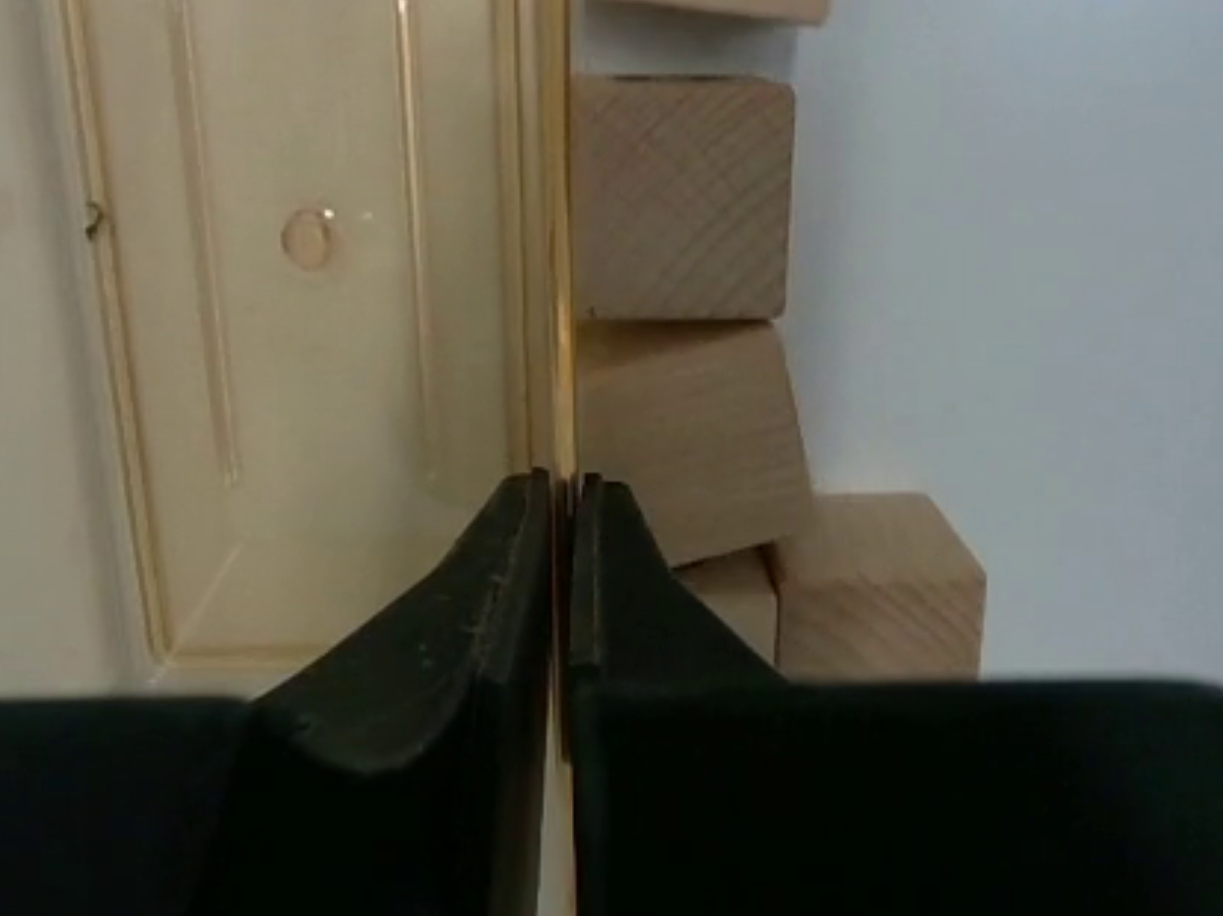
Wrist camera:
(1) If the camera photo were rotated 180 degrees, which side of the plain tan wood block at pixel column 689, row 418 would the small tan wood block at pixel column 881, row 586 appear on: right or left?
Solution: left
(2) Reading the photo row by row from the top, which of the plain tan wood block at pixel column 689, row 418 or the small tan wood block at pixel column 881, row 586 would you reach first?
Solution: the plain tan wood block
